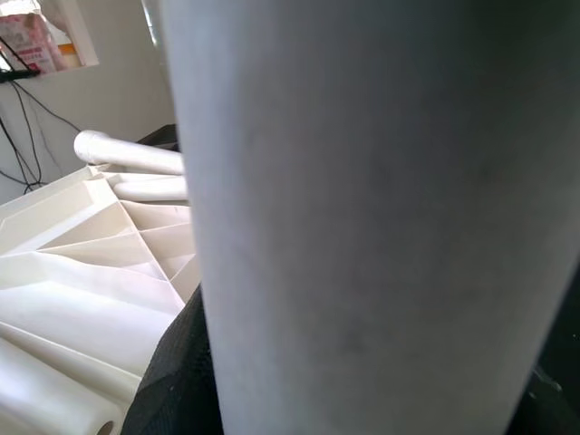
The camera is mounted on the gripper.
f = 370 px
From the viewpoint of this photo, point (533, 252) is 0.05 m away.
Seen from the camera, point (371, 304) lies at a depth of 0.05 m.
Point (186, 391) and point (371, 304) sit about 0.03 m from each other.
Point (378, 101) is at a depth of 0.04 m.
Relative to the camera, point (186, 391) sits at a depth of 0.06 m.
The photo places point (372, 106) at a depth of 0.04 m.
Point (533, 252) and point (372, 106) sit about 0.03 m from each other.
